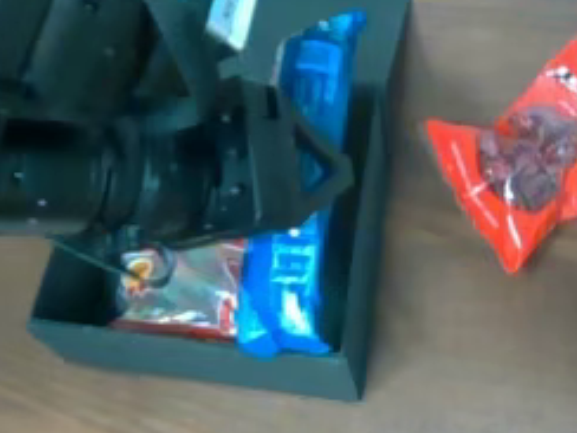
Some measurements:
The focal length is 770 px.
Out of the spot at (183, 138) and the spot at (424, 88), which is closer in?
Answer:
the spot at (183, 138)
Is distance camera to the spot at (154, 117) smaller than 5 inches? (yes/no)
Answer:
no
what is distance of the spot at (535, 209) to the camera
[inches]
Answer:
19.0 inches
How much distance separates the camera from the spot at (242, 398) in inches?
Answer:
19.4 inches
